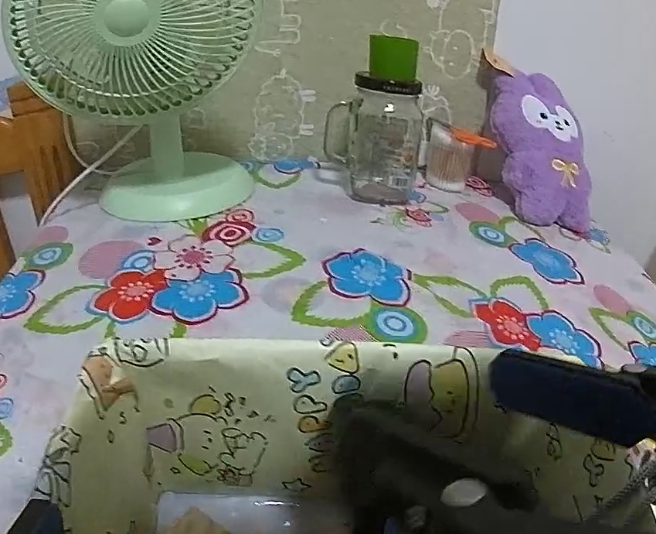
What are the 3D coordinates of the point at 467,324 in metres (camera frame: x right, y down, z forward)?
(0.110, 0.040, 0.359)

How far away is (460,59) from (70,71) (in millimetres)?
488

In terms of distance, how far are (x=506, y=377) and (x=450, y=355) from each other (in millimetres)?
36

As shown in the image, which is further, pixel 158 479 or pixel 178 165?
pixel 178 165

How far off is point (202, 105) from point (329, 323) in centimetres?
39.0

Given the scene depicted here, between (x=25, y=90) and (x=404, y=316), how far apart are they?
0.52 metres

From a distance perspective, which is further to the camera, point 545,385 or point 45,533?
point 545,385

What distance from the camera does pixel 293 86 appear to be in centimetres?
59.7

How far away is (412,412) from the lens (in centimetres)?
17.7

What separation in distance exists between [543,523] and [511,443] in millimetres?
145

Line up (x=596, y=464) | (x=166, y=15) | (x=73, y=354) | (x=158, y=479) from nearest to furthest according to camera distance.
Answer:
(x=596, y=464), (x=158, y=479), (x=73, y=354), (x=166, y=15)

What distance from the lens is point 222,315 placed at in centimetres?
33.7

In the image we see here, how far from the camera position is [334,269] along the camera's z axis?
40.4 cm

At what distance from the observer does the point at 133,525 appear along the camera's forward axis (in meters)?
0.15

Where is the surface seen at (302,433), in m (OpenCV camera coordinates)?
(-0.009, 0.064, 0.176)

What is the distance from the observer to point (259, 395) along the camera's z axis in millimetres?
166

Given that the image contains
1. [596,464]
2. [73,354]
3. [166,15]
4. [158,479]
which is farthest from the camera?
[166,15]

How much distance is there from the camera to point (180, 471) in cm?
18.5

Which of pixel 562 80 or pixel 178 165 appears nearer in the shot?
pixel 178 165

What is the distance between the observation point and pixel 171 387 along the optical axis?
0.16 meters

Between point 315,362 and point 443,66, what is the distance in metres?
0.57

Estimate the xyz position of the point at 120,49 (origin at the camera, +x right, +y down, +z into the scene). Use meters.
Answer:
(-0.151, -0.184, 0.330)

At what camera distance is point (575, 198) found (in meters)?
0.55
